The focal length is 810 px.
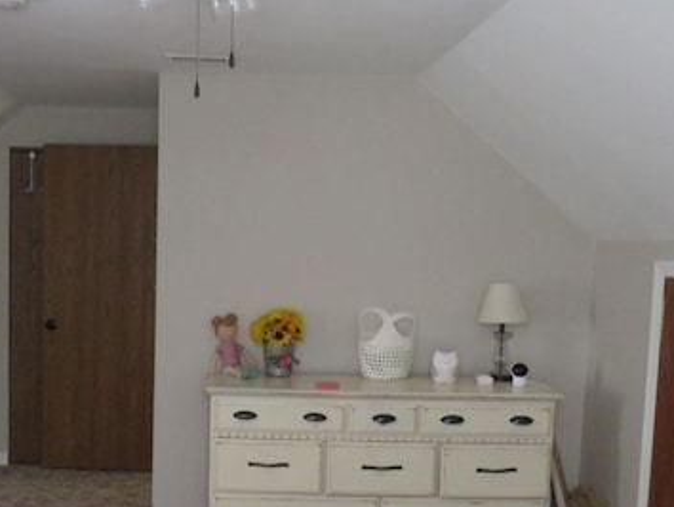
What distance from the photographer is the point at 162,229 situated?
383 centimetres

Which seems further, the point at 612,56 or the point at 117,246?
the point at 117,246

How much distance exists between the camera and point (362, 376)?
3849 millimetres

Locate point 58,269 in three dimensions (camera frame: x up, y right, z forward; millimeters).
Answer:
(-94, -1699, 4794)

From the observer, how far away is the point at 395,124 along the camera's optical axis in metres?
4.00

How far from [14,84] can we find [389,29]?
6.95 ft

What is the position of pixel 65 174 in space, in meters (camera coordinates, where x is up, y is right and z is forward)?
(0.48, -1.63, 4.78)

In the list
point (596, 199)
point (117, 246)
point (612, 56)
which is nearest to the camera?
point (612, 56)

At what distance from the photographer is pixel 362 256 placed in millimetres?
3988

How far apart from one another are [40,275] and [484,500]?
9.96 feet

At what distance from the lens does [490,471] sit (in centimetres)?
351

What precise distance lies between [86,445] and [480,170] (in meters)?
2.83

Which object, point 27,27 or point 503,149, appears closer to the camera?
point 27,27

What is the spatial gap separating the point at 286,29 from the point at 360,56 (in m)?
0.52

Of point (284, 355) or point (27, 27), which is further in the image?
point (284, 355)

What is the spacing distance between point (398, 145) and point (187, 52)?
112cm

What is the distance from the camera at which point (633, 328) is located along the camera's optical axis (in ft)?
12.2

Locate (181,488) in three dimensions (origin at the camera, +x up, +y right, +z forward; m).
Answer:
(-1.16, -0.76, 3.87)

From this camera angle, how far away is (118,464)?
486 centimetres

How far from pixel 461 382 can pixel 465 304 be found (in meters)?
0.41

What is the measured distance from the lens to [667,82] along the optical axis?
8.42 ft

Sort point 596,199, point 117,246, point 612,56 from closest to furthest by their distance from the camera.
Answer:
point 612,56 → point 596,199 → point 117,246

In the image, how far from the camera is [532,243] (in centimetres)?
409
